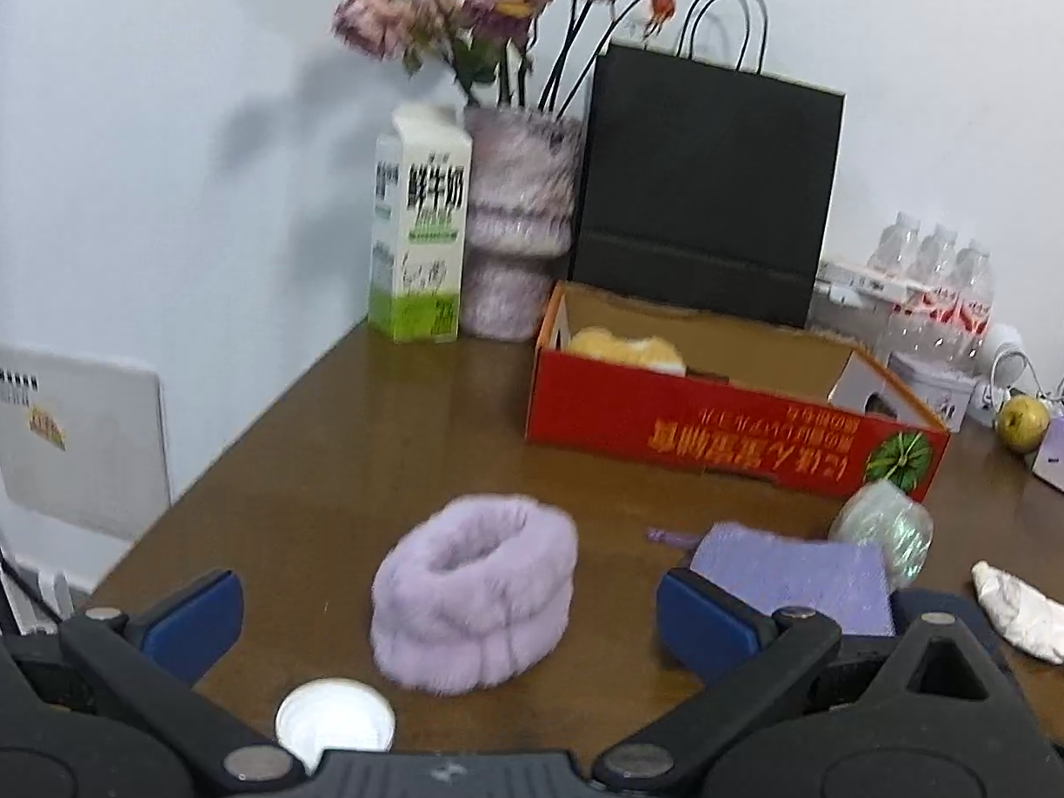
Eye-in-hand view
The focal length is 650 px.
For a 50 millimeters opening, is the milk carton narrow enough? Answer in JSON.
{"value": false}

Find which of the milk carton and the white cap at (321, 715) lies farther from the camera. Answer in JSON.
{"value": "milk carton"}

